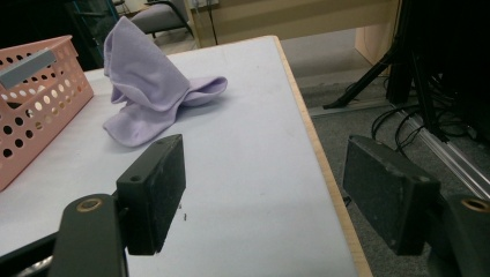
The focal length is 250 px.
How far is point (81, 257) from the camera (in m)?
0.049
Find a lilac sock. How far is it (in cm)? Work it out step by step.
Pixel: (150, 94)
Edge pixels: (118, 141), (168, 59)
Span in the image = sqrt((168 - 118)^2 + (141 - 59)^2) = 96 px
True span ≈ 9.2 cm
Depth = focal length * true span / span in the image = 250 * 9.2 / 96 = 24.0 cm
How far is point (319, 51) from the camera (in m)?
2.156
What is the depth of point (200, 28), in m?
1.492
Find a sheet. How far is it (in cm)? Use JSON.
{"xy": [243, 167], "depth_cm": 18.7}
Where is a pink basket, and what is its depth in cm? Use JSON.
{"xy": [36, 97], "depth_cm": 26.3}
